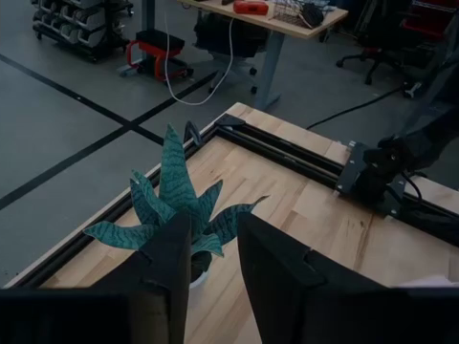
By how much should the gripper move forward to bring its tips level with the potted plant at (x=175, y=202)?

about 10.3 in

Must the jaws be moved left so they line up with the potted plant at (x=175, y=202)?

yes

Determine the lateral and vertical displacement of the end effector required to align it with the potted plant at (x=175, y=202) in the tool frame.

left by 1.0 in, down by 4.4 in

